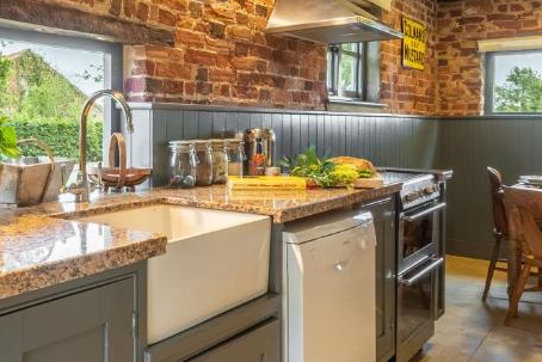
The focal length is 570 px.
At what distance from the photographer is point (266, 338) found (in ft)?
6.14

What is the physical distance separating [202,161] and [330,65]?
1886 millimetres

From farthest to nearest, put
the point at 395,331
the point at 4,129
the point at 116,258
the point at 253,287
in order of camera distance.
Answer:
the point at 395,331 → the point at 253,287 → the point at 4,129 → the point at 116,258

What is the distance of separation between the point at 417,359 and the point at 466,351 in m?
0.32

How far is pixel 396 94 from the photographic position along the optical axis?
16.8 feet

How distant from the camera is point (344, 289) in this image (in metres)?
2.19

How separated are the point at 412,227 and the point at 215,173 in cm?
106

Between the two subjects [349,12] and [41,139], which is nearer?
[41,139]

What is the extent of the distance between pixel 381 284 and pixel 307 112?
1.33m

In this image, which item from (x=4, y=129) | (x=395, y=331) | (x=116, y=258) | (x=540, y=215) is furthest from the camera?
(x=540, y=215)

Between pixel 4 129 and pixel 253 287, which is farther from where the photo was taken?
pixel 253 287

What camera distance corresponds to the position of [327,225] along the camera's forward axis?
213cm

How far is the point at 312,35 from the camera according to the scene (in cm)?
340

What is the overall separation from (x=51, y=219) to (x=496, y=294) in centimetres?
386

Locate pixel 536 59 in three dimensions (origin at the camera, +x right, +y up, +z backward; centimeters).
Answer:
(238, 115, -570)

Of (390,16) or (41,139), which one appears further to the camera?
(390,16)

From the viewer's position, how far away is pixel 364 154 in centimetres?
443

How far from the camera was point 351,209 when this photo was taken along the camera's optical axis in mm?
2450

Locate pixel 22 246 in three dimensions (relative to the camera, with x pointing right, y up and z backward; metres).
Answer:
(-0.56, -0.15, -1.21)

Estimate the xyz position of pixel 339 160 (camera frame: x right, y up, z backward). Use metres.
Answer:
(0.34, 0.12, -3.11)

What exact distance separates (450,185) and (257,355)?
4.49 metres

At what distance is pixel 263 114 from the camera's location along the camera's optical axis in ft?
10.6

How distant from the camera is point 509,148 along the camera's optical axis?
226 inches
